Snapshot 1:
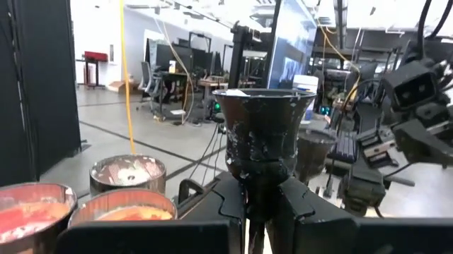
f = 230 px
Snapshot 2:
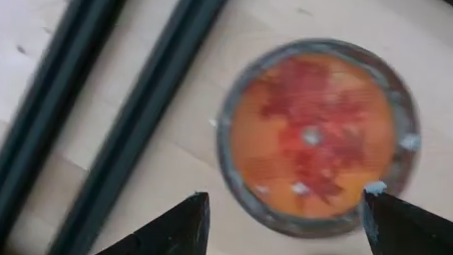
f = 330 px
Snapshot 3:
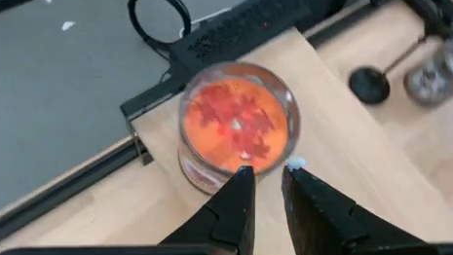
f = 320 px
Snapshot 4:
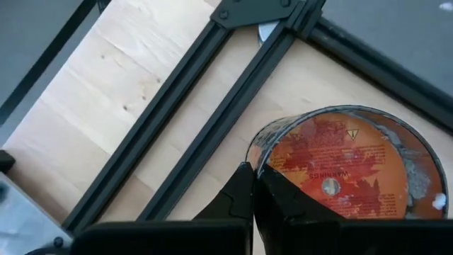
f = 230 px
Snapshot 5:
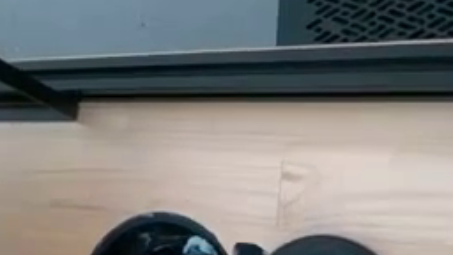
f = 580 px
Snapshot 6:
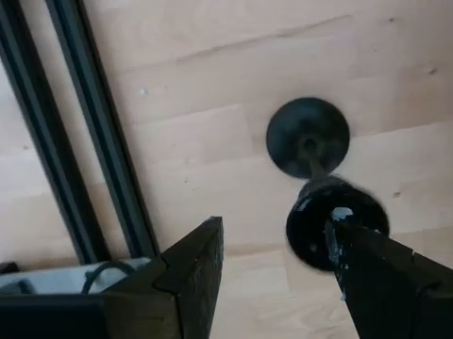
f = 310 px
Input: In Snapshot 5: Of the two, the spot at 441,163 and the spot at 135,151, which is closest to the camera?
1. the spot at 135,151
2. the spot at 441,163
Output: 2
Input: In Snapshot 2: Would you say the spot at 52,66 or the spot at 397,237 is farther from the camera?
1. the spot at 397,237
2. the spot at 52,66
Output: 2
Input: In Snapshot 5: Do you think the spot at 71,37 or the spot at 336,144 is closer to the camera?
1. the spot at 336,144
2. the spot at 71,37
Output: 1
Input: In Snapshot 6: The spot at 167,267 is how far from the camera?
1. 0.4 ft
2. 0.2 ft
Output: 2
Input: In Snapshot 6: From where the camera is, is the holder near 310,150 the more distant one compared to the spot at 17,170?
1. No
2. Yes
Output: 1
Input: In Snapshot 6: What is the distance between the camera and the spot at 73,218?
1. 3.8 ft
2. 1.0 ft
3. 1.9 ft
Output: 2
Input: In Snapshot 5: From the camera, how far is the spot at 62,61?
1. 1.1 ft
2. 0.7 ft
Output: 1
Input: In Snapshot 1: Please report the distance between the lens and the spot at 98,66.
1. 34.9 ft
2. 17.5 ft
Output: 2
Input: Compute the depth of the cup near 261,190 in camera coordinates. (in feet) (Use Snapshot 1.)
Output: 0.3 ft
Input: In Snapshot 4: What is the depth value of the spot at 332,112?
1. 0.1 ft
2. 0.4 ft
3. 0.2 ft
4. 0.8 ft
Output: 2
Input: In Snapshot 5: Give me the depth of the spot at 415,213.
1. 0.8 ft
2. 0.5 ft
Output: 1
